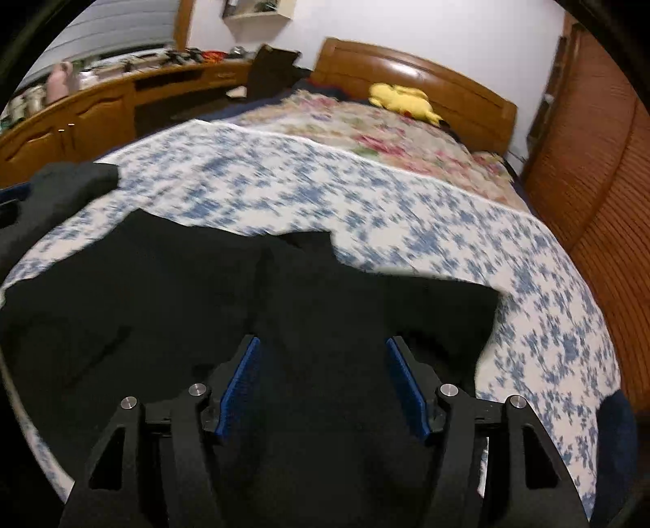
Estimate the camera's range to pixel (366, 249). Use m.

0.387 m.

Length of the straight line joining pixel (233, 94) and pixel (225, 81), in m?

0.130 m.

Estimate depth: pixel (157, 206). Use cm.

38.6 cm.

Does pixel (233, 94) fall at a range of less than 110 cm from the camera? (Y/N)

N.

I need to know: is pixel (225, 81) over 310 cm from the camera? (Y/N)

N.

